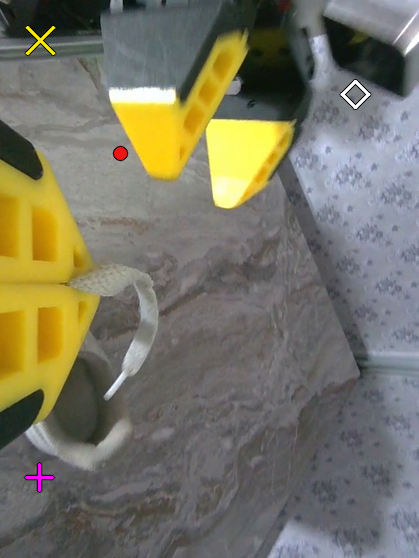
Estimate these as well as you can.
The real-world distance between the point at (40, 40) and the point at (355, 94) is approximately 0.457 metres.
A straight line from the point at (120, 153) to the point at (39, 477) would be 0.371 metres long.
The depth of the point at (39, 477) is 0.330 metres.
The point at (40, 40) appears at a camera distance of 0.379 metres.
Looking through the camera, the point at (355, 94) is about 0.544 metres away.
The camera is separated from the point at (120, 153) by 0.429 metres.
